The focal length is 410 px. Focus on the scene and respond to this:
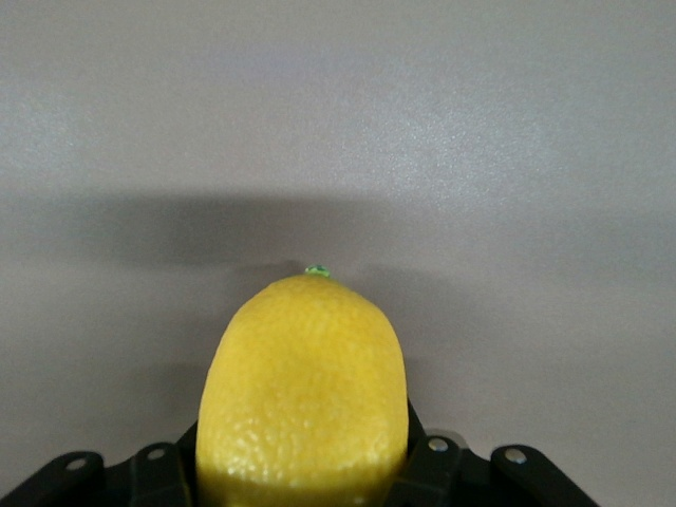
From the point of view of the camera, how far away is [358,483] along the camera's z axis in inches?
3.50

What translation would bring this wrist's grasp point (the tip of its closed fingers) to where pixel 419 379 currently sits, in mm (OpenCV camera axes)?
(46, -4, 19)

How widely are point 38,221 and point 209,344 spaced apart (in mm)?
90

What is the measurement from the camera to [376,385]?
9.9 centimetres

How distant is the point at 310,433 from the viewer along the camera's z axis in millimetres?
89

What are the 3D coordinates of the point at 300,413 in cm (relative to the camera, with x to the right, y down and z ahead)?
(-0.9, 3.5, 9.0)

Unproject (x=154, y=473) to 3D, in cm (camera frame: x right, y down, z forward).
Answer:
(-4.6, 5.4, 10.0)

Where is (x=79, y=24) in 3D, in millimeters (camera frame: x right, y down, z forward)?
(-104, -92, 161)

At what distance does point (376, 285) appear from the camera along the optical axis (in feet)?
0.579

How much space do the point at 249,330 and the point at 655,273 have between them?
174mm

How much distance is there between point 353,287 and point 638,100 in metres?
0.138

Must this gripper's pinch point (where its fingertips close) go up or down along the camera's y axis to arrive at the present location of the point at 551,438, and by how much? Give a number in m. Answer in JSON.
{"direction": "down", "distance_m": 0.025}

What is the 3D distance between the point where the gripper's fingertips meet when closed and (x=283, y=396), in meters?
0.078

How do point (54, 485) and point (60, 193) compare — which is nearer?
point (54, 485)

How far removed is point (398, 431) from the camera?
0.332 ft

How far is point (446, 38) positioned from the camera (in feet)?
0.527

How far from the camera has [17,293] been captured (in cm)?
17.9

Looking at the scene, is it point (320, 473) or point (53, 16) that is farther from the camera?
point (53, 16)

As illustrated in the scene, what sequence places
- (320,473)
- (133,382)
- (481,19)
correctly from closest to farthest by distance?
1. (320,473)
2. (481,19)
3. (133,382)

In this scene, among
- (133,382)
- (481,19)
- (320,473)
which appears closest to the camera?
(320,473)

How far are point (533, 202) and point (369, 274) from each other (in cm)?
7.5

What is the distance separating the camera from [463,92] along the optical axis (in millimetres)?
164

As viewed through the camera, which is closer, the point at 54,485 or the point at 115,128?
the point at 54,485

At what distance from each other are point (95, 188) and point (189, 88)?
58mm

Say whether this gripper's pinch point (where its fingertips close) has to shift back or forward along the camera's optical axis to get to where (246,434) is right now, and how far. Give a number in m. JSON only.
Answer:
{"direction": "back", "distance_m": 0.073}

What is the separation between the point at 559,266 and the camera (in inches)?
6.86

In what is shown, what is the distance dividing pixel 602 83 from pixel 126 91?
0.193 metres
